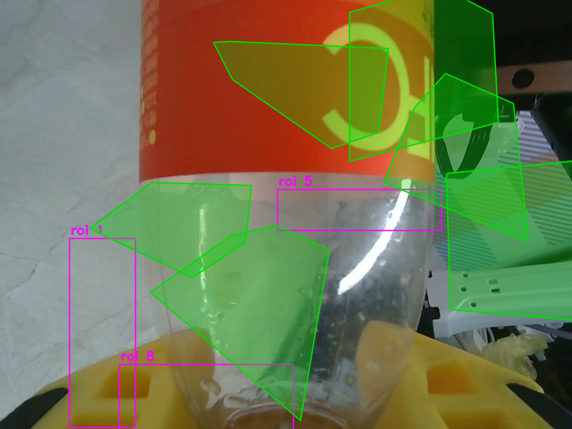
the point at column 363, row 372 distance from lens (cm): 6.2
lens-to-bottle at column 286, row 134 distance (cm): 5.7
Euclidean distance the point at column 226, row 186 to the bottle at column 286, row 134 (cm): 1.3
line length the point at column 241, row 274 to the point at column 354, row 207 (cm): 2.3
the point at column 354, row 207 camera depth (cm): 6.1
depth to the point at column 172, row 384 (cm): 6.5
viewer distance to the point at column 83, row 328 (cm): 26.8
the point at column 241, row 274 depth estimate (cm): 6.2
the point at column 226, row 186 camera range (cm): 6.0
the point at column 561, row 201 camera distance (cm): 55.3
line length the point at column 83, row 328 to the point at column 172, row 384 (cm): 24.9
